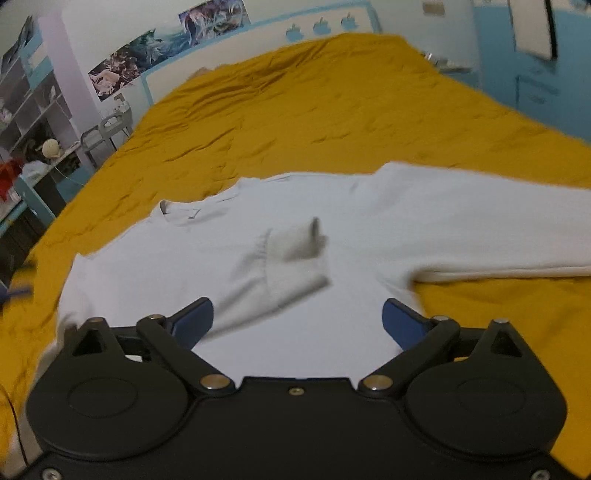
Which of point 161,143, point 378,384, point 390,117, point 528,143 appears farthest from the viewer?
point 161,143

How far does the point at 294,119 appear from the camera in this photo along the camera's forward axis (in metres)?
0.67

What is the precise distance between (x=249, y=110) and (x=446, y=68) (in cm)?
105.3

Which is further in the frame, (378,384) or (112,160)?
(112,160)

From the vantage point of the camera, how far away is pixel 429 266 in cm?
19.3

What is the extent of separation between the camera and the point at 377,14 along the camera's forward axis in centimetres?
124.3

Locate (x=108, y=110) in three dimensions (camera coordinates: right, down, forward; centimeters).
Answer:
(-137.8, -94.8, 147.4)

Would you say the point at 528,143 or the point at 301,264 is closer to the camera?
the point at 301,264

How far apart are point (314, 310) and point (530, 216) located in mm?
218

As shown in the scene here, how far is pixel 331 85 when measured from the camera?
3.103ft

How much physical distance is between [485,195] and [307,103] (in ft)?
2.27

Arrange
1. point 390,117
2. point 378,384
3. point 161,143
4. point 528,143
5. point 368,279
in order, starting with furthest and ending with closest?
1. point 161,143
2. point 390,117
3. point 528,143
4. point 368,279
5. point 378,384

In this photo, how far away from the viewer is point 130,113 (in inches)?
59.46

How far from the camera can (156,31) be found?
1.19 metres

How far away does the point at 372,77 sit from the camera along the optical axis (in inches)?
35.88

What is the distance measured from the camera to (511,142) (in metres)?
0.34

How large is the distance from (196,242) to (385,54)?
1.29 m

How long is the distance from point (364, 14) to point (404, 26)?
11.12 inches

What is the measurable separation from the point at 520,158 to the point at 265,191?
38.3cm

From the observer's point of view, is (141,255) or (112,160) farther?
(112,160)

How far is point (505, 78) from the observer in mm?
1177

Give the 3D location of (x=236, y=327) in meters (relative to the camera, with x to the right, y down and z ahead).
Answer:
(-0.052, 0.069, 0.214)

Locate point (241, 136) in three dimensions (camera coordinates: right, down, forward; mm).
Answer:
(-155, -281, 682)
